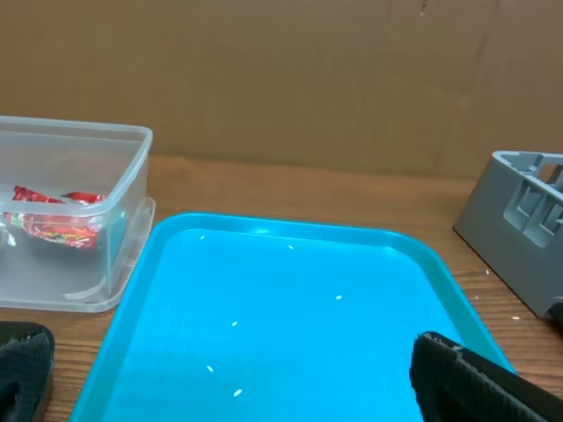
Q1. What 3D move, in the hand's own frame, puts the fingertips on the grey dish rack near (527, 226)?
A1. Right by 11.7 in, down by 4.3 in, forward by 10.5 in.

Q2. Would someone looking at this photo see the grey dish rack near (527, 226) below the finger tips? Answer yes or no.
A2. No.

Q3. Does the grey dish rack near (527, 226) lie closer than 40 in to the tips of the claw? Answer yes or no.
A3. Yes.

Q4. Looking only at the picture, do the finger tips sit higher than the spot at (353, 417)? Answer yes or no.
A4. Yes.

